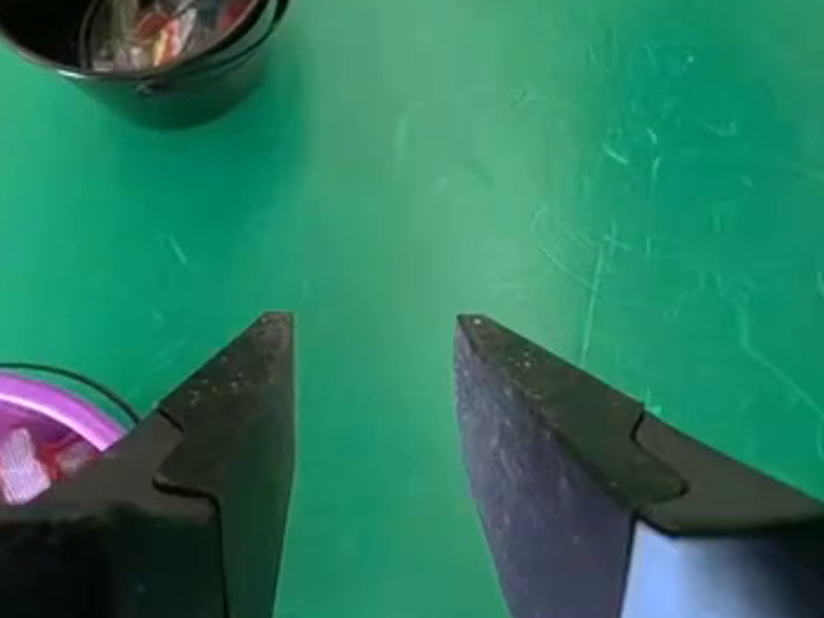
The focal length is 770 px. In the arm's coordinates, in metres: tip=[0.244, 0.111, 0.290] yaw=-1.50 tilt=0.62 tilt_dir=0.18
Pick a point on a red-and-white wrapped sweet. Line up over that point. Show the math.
Red-and-white wrapped sweet: at (8, 472)
Spot straight below the gripper: (375, 401)
Error right in the picture ≈ -0.162 m
Error up in the picture ≈ -0.032 m
Picture right, in the arm's axes = (cos(yaw), sin(yaw)) = (cos(-1.50), sin(-1.50)) = (0.071, -0.997)
Picture up, in the arm's axes = (-sin(yaw), cos(yaw)) = (0.997, 0.071)
Move = error right × picture right + error up × picture up = -0.162 × (0.071, -0.997) + (-0.032) × (0.997, 0.071) = (-0.043, 0.159) m
New position = tip + move = (0.244, 0.111) + (-0.043, 0.159) = (0.201, 0.270) m
Length of the move = √((-0.043)² + 0.159²) = 0.165 m
Already lined up (within 0.02 m)? 0.165 ≥ 0.02, so no
